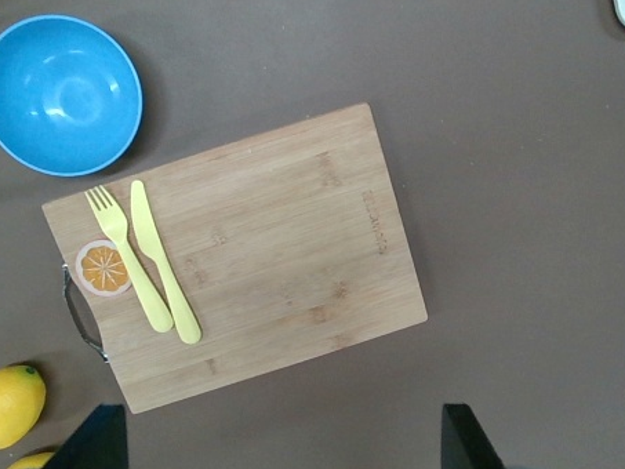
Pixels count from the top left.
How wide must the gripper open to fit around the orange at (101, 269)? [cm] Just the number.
4.5
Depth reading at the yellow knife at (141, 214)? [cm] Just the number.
51.4
